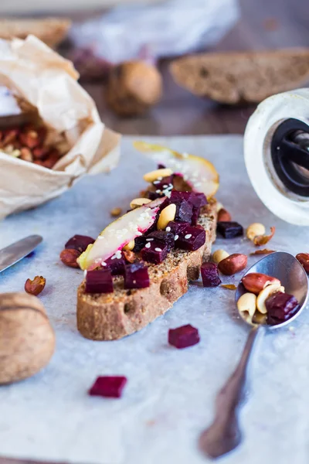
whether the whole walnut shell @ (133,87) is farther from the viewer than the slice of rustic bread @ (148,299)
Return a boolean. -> true
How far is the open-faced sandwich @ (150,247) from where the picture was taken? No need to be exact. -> 39 cm
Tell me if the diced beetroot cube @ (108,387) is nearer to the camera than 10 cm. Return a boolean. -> false
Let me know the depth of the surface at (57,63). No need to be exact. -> 48 cm
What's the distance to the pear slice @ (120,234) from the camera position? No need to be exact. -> 39 cm
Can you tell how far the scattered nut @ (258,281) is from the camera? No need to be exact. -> 38 cm
